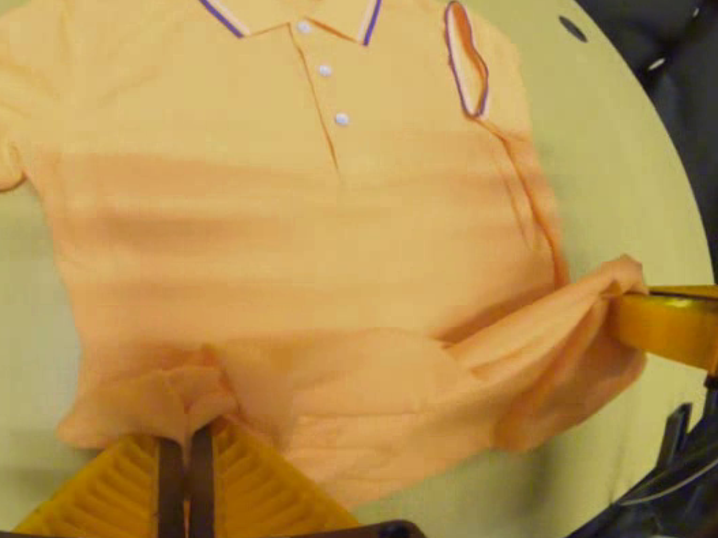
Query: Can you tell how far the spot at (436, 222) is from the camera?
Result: Roughly 0.277 meters from the viewpoint.
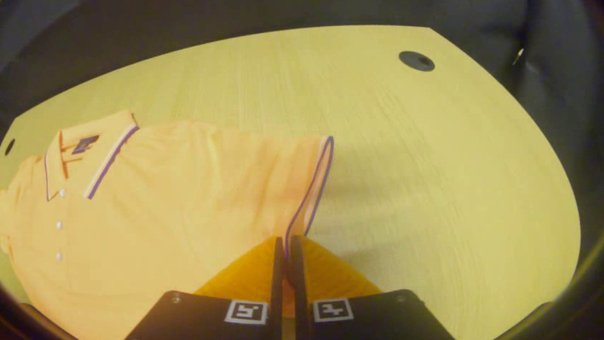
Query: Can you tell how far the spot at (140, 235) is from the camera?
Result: Roughly 0.149 meters from the viewpoint.
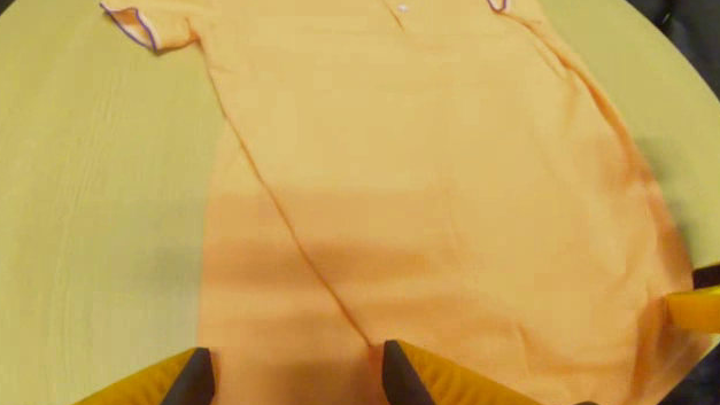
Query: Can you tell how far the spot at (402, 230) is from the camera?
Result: Roughly 0.195 meters from the viewpoint.
